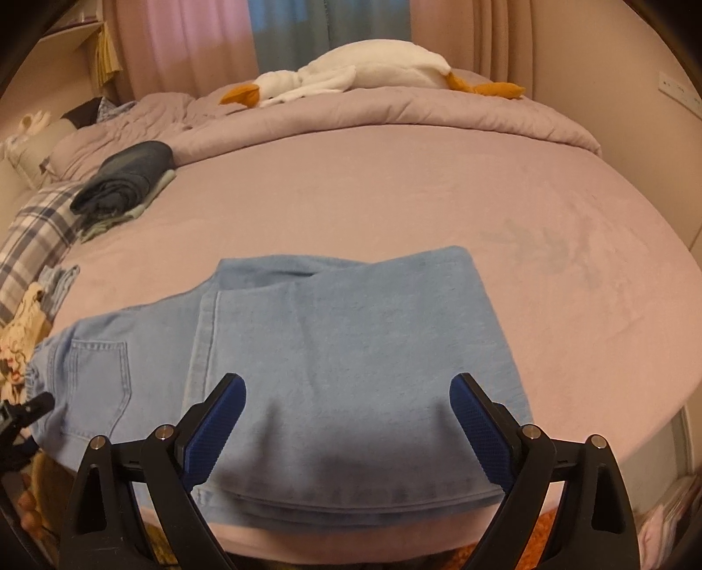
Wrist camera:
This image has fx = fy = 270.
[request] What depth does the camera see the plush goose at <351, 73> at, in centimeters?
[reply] I'd estimate 54.6 centimeters.
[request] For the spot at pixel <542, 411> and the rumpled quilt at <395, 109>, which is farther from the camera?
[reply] Probably the rumpled quilt at <395, 109>.
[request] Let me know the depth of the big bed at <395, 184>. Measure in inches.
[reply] Looks like 12.8 inches.
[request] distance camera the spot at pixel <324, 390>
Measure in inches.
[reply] About 6.4 inches.
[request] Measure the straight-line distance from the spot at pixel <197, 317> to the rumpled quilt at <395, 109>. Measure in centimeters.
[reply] Roughly 57.3 centimeters.
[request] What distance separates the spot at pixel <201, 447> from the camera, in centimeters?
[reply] Estimated at 6.6 centimeters.
